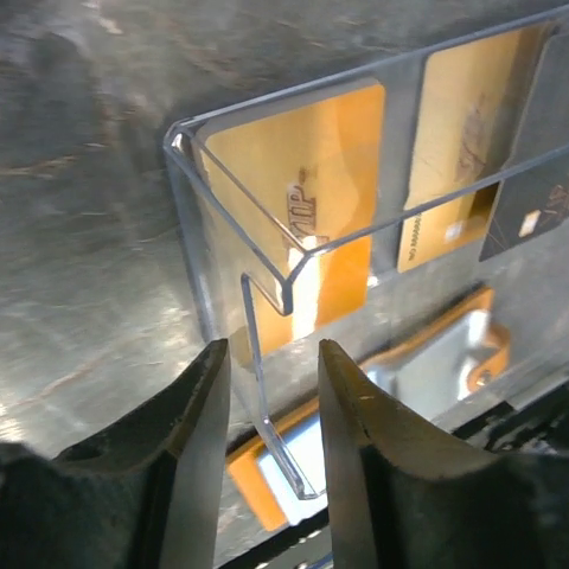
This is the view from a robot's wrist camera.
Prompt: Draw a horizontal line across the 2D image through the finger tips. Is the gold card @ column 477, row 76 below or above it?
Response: above

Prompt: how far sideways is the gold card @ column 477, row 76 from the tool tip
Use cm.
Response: right: 6.9 centimeters

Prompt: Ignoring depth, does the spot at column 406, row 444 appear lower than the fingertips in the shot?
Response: yes

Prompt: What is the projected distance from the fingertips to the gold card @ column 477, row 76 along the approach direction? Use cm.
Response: 8.3 centimeters

